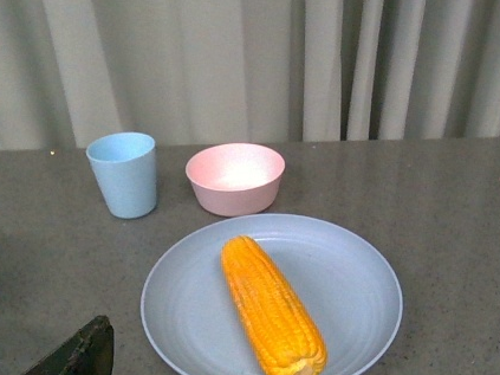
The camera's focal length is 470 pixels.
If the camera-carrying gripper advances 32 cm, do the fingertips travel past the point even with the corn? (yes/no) yes
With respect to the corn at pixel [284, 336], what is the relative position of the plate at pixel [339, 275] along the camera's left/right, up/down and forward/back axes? right by 5.8 cm, up by 3.2 cm and forward by 11.5 cm
